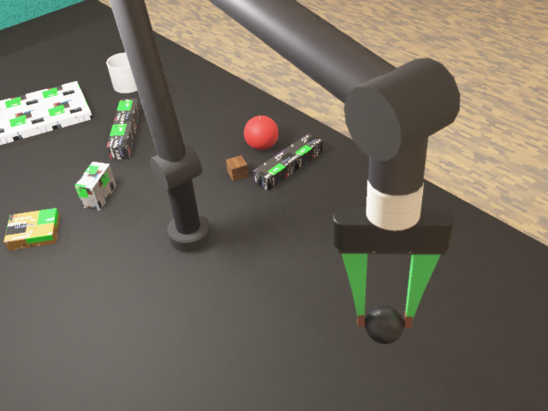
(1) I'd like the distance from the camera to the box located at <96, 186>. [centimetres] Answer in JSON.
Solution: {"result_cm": 110.3}
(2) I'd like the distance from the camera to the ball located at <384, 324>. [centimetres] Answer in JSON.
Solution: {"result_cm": 57.0}
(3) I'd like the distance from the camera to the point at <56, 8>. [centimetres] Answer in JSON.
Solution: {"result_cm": 186.1}
